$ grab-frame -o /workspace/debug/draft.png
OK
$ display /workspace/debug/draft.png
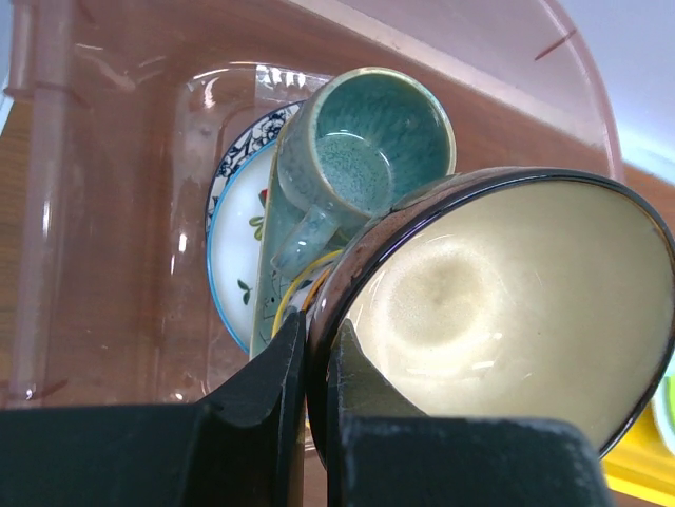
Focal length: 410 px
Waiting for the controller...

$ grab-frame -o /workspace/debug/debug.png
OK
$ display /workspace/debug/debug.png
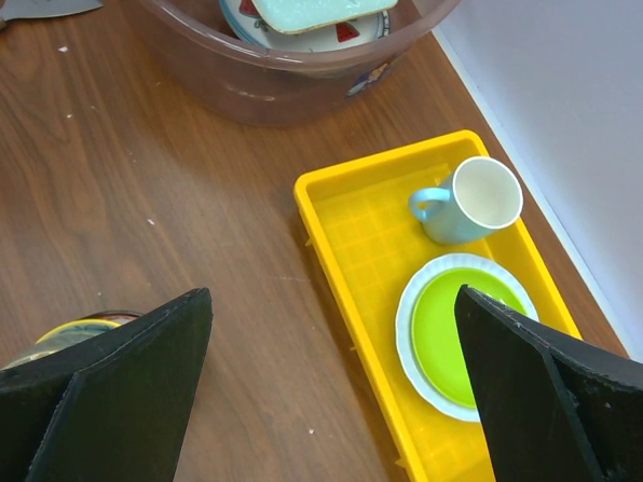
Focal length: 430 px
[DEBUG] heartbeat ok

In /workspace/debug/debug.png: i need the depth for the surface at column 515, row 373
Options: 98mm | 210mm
98mm
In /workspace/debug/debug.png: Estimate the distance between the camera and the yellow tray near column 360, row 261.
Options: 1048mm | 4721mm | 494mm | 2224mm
494mm
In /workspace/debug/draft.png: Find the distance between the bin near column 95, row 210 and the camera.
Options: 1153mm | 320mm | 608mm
320mm
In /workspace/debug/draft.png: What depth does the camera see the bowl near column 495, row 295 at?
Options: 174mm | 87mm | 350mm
174mm
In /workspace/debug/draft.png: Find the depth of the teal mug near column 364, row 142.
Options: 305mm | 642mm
305mm
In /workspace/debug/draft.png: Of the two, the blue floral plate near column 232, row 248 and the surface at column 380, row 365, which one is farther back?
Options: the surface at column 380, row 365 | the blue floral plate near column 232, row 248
the blue floral plate near column 232, row 248
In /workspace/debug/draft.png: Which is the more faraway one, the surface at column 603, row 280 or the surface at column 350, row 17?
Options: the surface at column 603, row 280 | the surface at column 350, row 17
the surface at column 350, row 17
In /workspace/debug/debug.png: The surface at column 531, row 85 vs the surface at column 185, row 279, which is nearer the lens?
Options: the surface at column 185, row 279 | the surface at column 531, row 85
the surface at column 185, row 279
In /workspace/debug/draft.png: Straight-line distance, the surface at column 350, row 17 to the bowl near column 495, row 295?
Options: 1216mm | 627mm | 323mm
323mm
